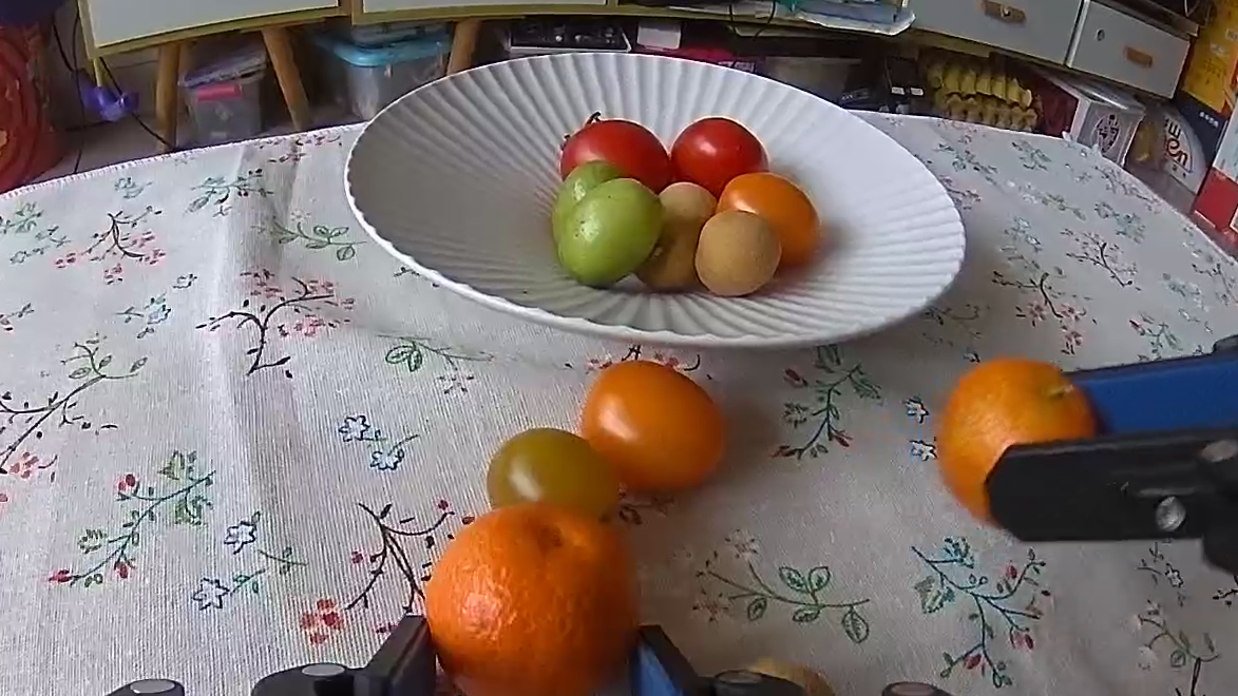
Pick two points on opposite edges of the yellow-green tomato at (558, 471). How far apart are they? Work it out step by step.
Actual size ≈ 3.0 cm
Opposite edges: (489, 464), (616, 478)
Size in pixels = √((616 - 489)² + (478 - 464)²) = 128 px
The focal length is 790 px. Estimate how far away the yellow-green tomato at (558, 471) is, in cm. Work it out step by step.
Distance = focal length · actual size / size in pixels = 790 · 3.0 / 128 = 18.5 cm
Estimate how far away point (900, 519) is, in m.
0.198
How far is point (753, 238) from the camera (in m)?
0.221
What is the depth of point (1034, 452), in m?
0.117
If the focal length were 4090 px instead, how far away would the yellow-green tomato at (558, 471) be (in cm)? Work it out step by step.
Distance = focal length · actual size / size in pixels = 4090 · 3.0 / 128 = 95.9 cm
